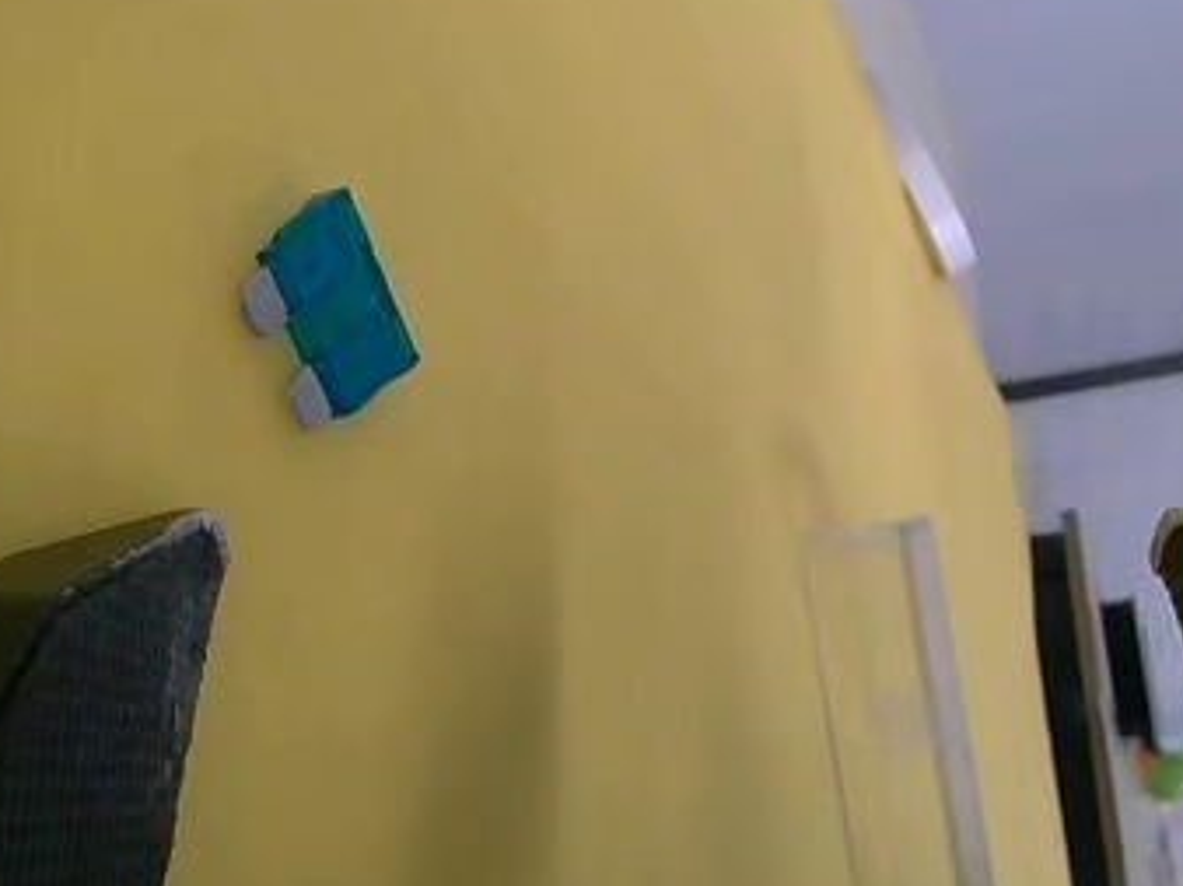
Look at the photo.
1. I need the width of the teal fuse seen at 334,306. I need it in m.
0.013 meters.
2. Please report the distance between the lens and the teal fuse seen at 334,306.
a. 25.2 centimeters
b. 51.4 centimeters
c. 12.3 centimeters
c
